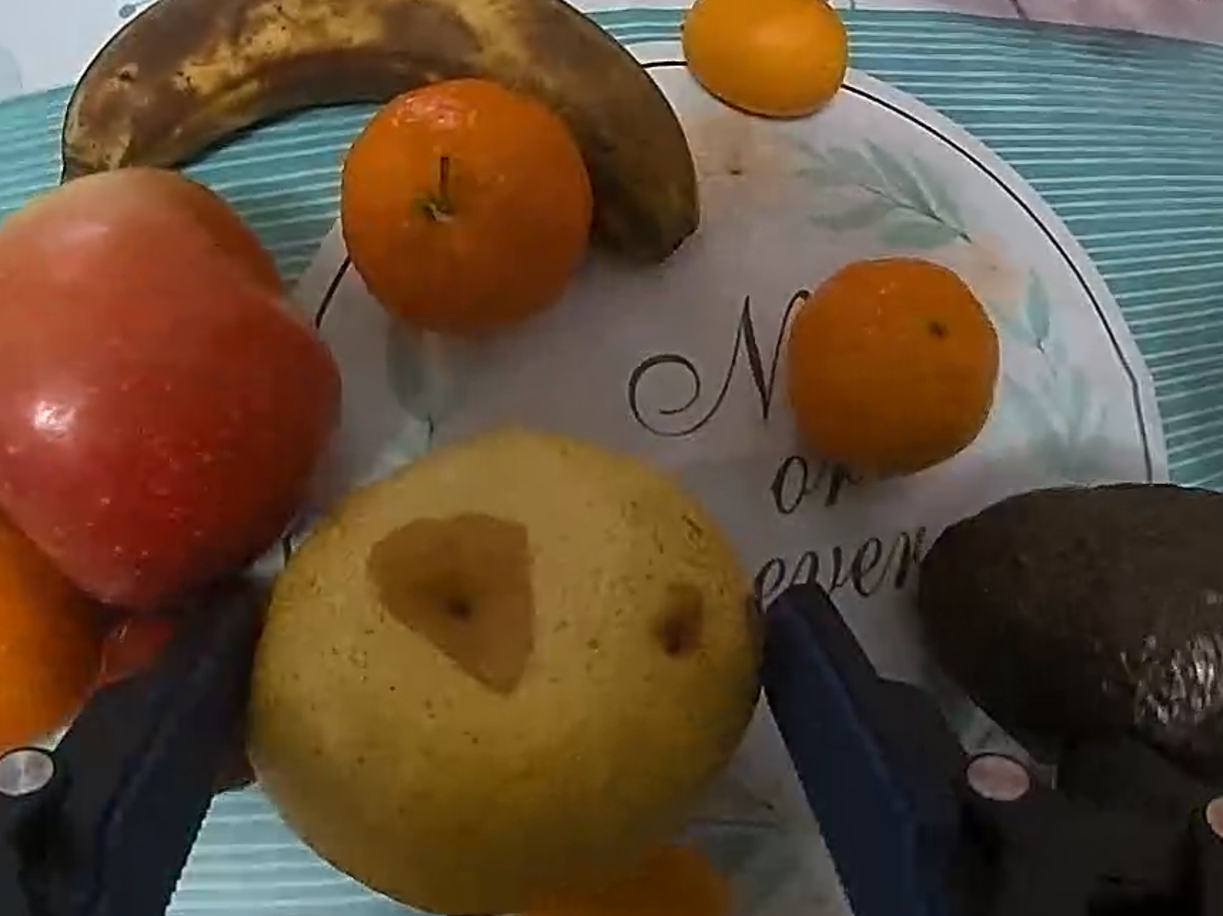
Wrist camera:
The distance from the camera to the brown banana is 16.5 cm.
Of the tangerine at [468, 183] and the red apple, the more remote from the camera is the tangerine.
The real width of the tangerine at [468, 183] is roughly 4.3 cm.
